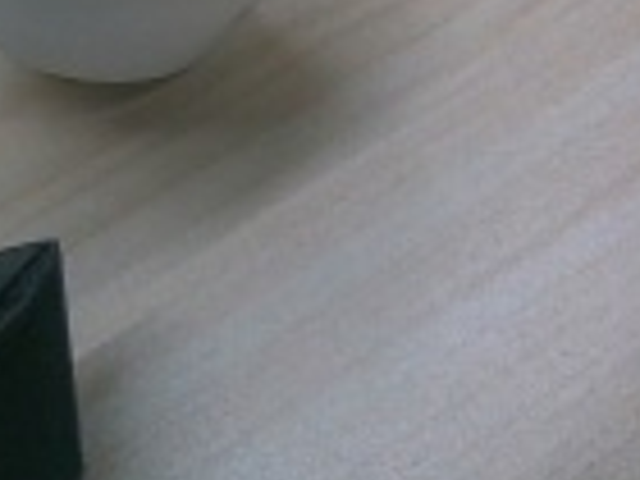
- camera-to-spot at pixel <2, 20> distance: 11 cm.
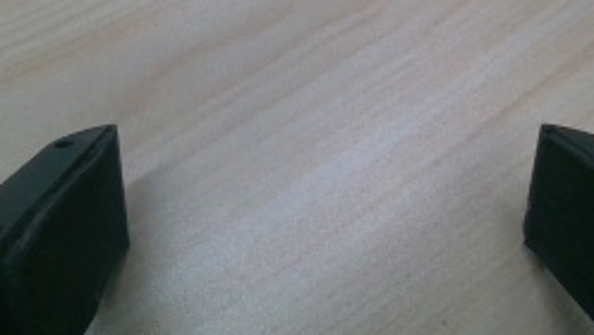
- camera-to-spot at pixel <68, 17> distance: 12 cm.
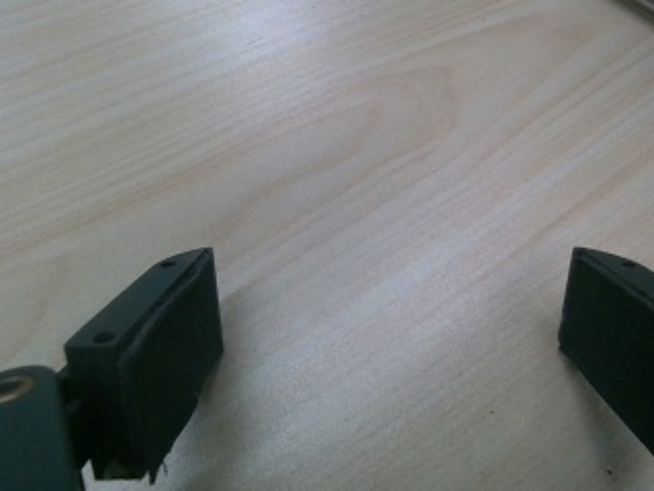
- camera-to-spot at pixel <129, 70> distance: 15 cm.
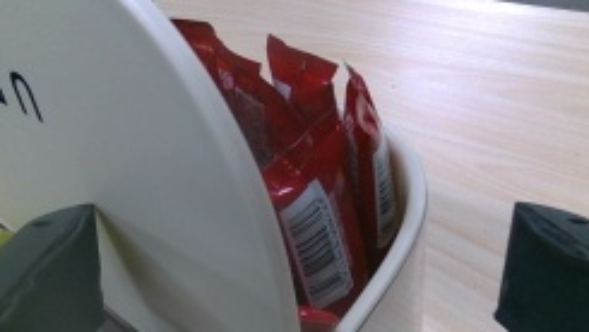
- camera-to-spot at pixel <469, 44> distance: 41 cm.
